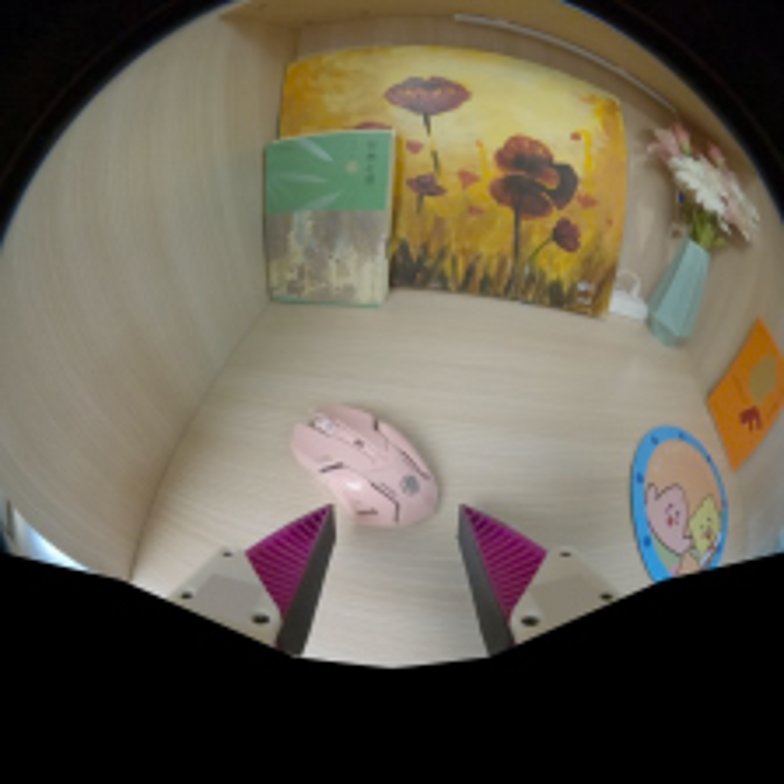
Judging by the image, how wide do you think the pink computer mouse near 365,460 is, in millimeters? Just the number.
63
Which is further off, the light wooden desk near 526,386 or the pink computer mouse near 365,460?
light wooden desk
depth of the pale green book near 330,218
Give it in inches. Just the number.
12.9
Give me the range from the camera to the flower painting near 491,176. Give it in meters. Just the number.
0.300
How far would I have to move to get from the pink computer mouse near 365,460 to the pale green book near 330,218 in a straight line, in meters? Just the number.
0.293
